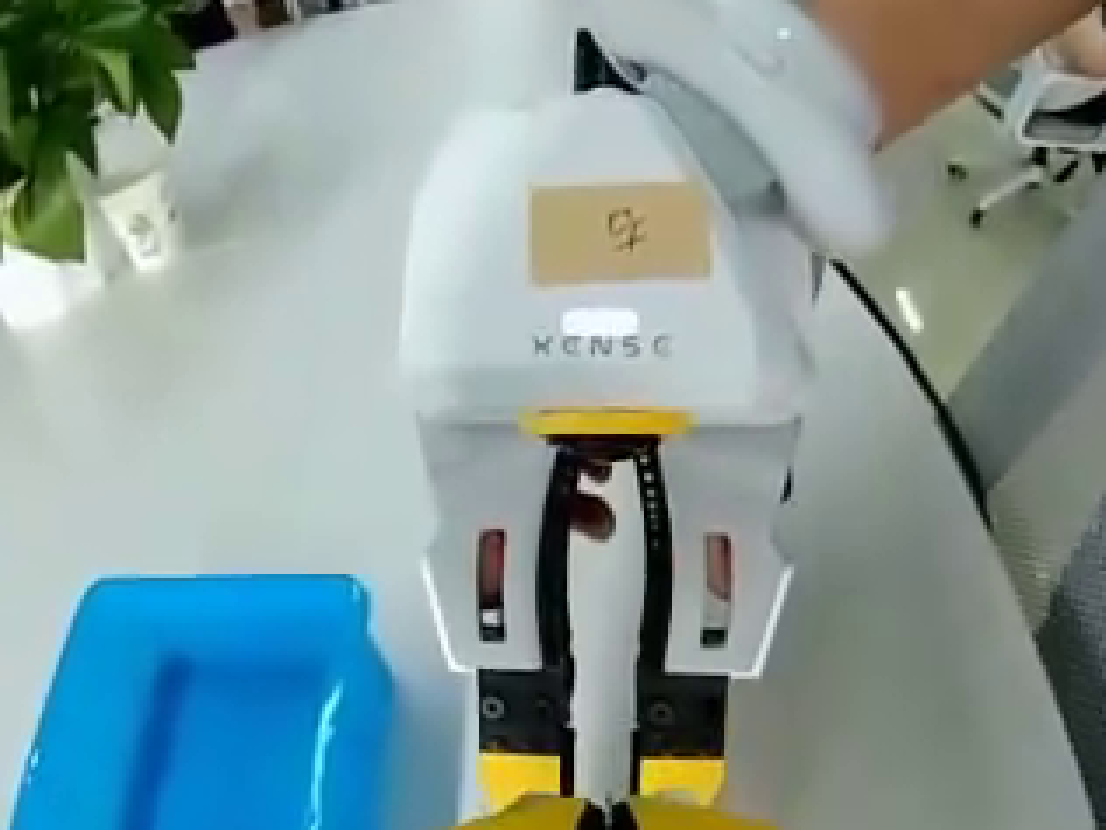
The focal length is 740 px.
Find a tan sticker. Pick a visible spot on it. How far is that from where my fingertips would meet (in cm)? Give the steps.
Where the fingertips would meet: pixel (620, 812), depth: about 11.6 cm
Tan sticker: pixel (607, 232), depth: about 9.6 cm
Ahead = object depth - fingertip depth = 9.6 - 11.6 = -2.0 cm
Right of the fingertips: about -0.3 cm
Down from the fingertips: about -9.0 cm
Straight-line distance = sqrt(ahead^2 + right^2 + down^2) = sqrt((-2.0)^2 + (-0.3)^2 + (-9.0)^2) = 9.2 cm
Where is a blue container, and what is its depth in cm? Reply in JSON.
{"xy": [204, 786], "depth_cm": 22.6}
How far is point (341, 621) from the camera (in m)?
0.232
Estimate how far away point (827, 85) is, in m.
0.090
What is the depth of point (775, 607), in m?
0.167
